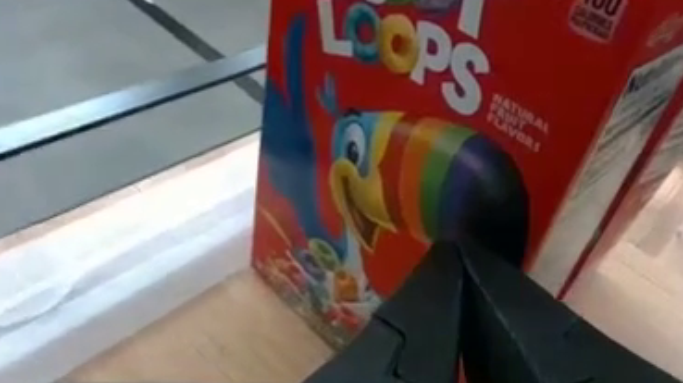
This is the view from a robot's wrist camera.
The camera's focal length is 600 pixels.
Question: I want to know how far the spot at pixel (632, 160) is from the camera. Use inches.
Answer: 4.3 in

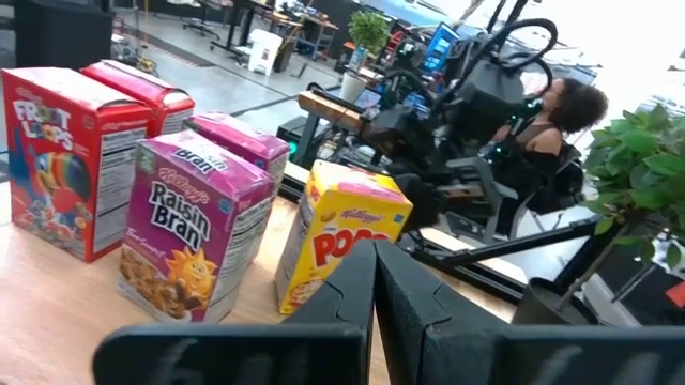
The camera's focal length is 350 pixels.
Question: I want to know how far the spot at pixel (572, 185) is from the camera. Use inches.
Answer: 83.4 in

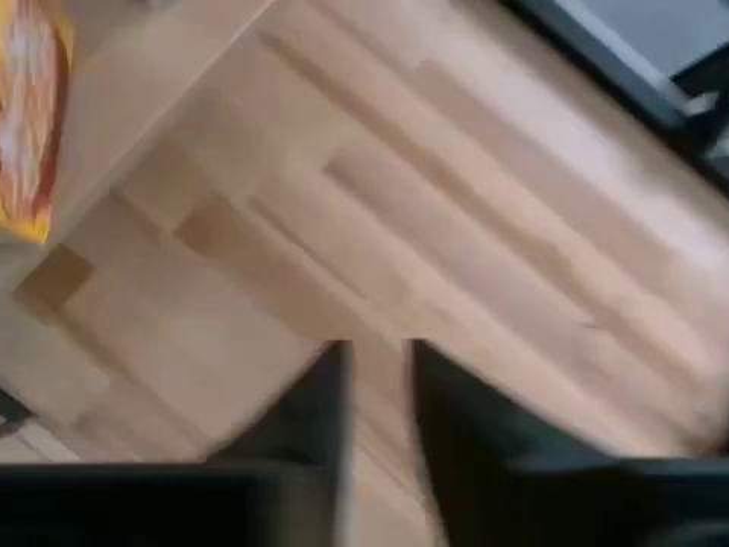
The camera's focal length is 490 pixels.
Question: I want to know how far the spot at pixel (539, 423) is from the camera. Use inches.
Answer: 2.7 in

